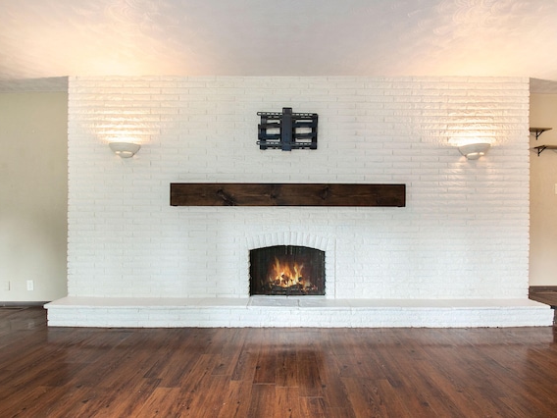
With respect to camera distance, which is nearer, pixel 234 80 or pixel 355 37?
pixel 355 37

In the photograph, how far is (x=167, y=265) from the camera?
357 centimetres

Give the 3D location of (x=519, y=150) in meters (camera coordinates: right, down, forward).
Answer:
(2.62, -0.64, 3.46)

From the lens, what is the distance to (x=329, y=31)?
2628 millimetres

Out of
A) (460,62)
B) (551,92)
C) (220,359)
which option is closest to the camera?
(220,359)

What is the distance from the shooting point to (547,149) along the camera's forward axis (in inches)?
170

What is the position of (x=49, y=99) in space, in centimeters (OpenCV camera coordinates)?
(-275, -132, 406)

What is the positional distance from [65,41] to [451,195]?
395 cm

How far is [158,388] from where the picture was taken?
2.19 metres

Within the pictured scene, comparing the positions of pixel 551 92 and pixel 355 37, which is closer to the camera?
pixel 355 37

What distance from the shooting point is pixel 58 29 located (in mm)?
2679

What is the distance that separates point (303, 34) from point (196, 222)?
6.93ft

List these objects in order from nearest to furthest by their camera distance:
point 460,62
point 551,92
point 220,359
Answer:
point 220,359
point 460,62
point 551,92

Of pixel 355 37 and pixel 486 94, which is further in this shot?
pixel 486 94

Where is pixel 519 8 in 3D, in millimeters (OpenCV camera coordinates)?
(1705, -1420, 2254)

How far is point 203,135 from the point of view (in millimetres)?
3570

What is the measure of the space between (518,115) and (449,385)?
295cm

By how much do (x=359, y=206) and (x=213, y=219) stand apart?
157cm

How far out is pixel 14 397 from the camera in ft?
6.94

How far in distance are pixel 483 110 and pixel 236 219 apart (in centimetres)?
293

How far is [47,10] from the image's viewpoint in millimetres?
2419

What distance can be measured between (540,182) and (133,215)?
518 centimetres

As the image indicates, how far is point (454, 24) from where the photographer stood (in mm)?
2463
